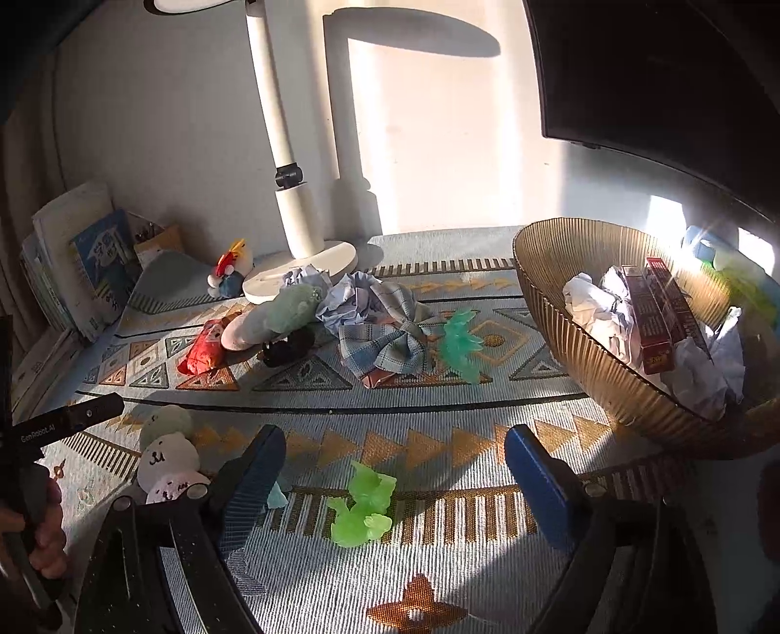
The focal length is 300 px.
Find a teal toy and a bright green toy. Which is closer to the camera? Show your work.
Teal toy: pixel (461, 344), depth ~ 18.1 cm
Bright green toy: pixel (363, 505), depth ~ 13.4 cm
Depths: 13.4 < 18.1
Answer: bright green toy
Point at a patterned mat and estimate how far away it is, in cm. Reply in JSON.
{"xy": [488, 468], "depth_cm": 15.3}
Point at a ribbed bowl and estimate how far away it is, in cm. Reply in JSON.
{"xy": [585, 356], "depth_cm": 11.4}
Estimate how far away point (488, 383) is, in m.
0.20
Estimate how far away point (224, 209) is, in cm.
41.9
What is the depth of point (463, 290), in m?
0.30
